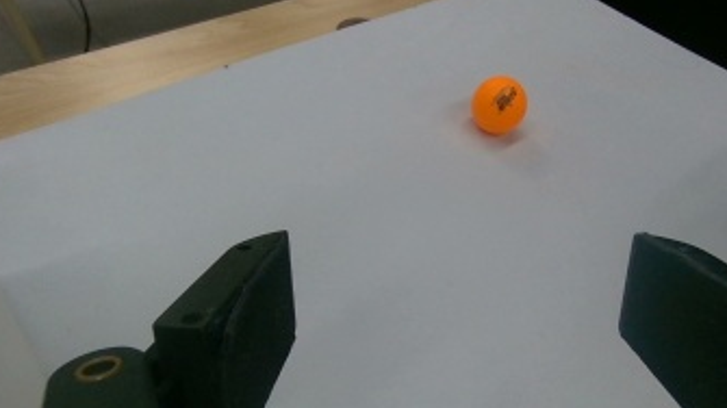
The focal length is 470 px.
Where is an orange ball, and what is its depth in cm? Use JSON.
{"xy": [500, 98], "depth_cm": 32.7}
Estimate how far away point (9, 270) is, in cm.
24.4
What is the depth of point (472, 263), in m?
0.281
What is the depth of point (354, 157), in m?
0.322
